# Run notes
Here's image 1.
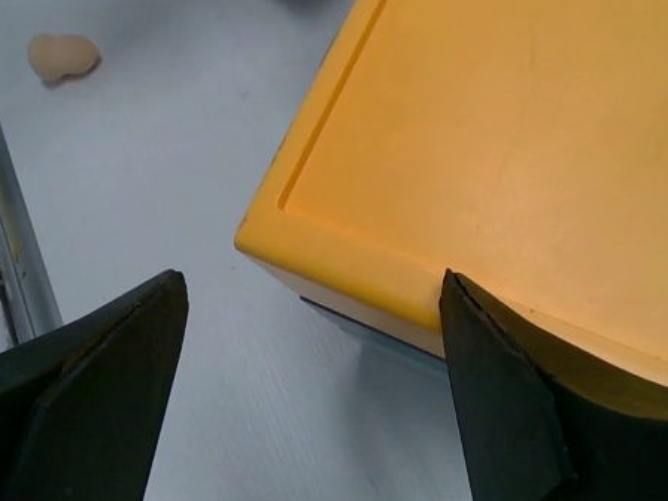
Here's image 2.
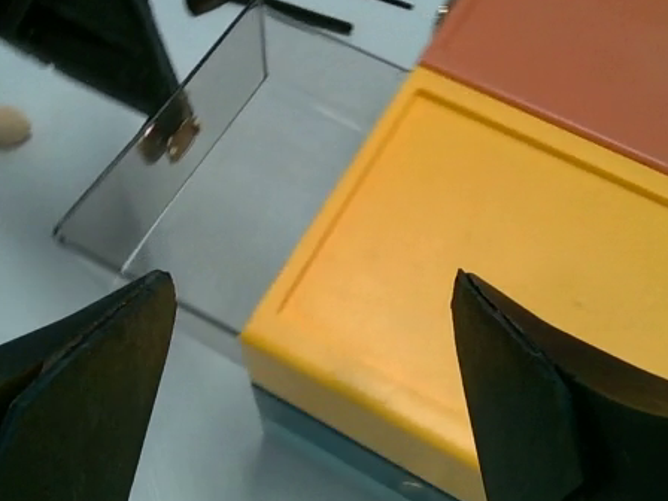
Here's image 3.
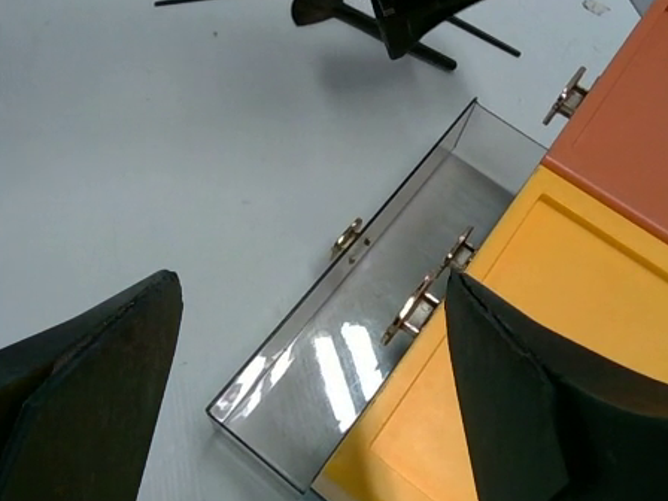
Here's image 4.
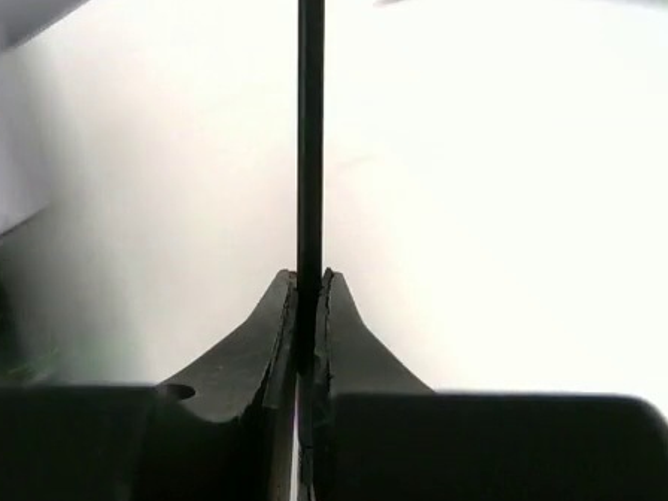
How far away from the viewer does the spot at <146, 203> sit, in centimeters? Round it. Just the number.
44

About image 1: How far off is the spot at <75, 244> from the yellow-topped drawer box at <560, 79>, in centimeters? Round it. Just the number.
40

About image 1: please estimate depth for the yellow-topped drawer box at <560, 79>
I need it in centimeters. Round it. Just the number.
17

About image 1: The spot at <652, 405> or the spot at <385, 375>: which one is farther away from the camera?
spot at <385, 375>

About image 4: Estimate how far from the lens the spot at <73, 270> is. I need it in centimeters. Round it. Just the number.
45

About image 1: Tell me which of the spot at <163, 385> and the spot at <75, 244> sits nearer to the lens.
spot at <163, 385>

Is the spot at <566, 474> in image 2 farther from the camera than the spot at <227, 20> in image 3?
Nope

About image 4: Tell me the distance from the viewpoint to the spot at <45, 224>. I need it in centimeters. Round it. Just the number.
47

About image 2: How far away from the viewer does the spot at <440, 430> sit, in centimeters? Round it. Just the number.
21

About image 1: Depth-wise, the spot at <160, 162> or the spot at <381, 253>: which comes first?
spot at <381, 253>

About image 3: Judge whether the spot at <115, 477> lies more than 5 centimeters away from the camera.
Yep

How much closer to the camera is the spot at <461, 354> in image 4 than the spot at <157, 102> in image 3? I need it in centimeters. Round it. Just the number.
17

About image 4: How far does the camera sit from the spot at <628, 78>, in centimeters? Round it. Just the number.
37

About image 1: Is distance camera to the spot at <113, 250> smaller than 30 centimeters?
Nope

